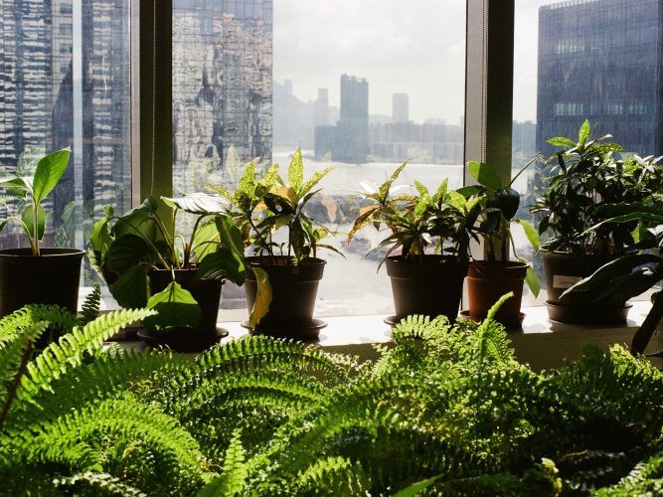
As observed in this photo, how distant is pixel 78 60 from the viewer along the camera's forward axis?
3004mm

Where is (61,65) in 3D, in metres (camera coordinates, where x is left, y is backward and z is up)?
(0.99, -2.99, 0.67)

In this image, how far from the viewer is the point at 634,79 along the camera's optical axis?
12.4 ft

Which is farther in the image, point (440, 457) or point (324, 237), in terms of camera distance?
point (324, 237)

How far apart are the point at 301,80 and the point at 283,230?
61cm

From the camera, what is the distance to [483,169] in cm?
310

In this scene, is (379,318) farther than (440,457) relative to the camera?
Yes

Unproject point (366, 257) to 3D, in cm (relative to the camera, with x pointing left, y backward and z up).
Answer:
(-14, -336, -4)

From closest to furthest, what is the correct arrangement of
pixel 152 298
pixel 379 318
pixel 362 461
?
pixel 362 461 → pixel 152 298 → pixel 379 318

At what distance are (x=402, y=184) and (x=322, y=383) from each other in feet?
9.23

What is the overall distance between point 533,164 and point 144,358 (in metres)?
3.29

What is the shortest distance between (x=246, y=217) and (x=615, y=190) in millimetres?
1419

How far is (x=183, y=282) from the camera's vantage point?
8.52 ft

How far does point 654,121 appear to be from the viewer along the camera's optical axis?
12.5 feet

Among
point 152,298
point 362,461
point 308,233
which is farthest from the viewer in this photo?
point 308,233

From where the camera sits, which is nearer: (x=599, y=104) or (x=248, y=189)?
(x=248, y=189)

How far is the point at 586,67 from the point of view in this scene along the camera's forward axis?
371 cm

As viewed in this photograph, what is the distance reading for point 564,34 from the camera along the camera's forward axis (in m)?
3.66

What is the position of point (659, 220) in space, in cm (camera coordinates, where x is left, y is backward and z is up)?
(-98, -241, 8)

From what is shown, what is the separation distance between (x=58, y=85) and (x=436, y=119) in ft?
5.04

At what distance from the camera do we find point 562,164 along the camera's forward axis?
3.21 meters

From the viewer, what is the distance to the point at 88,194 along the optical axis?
3.07m

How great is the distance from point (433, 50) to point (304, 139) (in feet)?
2.22
